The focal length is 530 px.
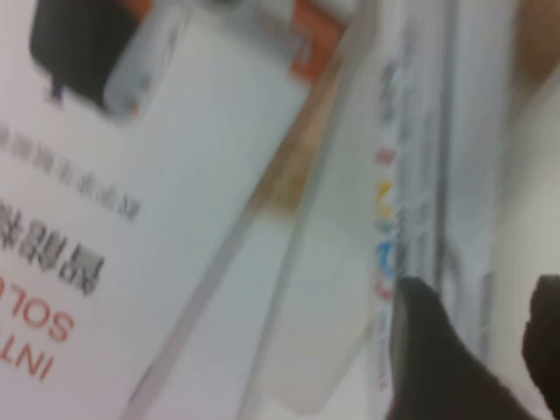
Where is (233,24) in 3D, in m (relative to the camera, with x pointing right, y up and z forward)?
(-0.010, 0.048, 0.133)

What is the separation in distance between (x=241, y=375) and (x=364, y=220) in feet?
0.189

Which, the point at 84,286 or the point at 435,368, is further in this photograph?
the point at 84,286

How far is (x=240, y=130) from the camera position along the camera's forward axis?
138 mm

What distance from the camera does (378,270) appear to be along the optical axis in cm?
15.2

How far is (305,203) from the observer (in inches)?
5.77

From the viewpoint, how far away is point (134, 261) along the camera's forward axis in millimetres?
144

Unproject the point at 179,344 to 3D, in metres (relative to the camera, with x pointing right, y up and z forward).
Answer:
(-0.026, -0.036, 0.150)

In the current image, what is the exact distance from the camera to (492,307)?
159mm

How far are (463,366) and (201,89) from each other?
3.63 inches

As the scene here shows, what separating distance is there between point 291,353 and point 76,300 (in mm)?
62

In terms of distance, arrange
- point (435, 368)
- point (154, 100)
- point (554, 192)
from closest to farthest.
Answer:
point (435, 368) → point (154, 100) → point (554, 192)

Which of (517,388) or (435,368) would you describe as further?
(517,388)

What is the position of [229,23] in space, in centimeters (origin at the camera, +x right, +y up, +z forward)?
(-1.1, 4.8, 13.3)

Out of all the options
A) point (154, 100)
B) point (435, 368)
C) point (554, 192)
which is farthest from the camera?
point (554, 192)

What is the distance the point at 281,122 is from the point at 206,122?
0.020 meters

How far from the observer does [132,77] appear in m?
0.134

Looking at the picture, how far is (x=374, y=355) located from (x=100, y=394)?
0.262 ft

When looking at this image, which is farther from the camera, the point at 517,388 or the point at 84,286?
the point at 517,388

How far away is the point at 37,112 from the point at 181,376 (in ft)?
0.269

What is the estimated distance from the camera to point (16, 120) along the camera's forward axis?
0.446 ft

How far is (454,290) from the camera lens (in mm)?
156

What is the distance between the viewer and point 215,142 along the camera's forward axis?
13.9 centimetres
